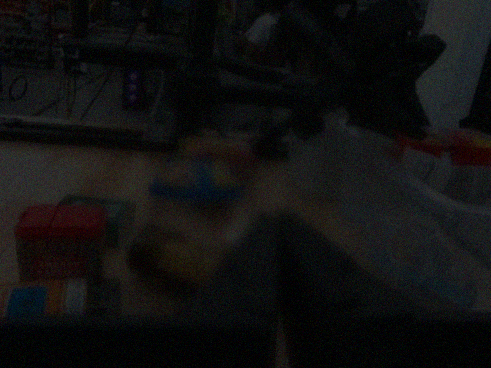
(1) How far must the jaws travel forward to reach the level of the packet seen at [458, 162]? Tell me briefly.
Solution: The packet seen at [458, 162]: 219 millimeters.
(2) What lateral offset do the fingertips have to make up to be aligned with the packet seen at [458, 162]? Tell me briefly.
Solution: Best guess: 177 millimeters to the right.
